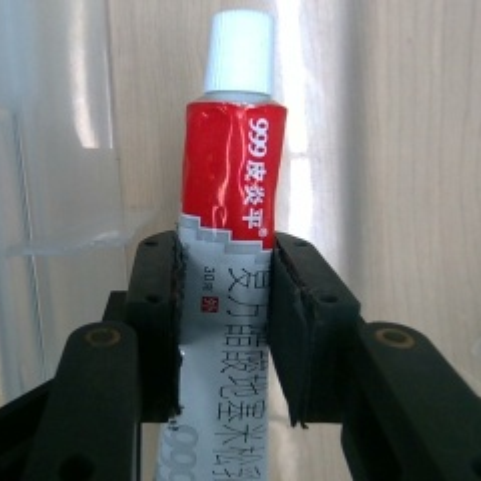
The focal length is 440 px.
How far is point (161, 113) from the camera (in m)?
0.18
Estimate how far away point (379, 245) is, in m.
0.18
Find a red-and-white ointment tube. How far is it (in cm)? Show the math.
Pixel: (215, 435)
Endpoints: (182, 244), (272, 248)
Span in the image = sqrt((272 - 182)^2 + (248 - 244)^2) = 90 px
Actual span: about 2.0 cm
Distance from the camera = focal length * actual span / span in the image = 440 * 2.0 / 90 = 9.8 cm
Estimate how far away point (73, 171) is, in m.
0.18
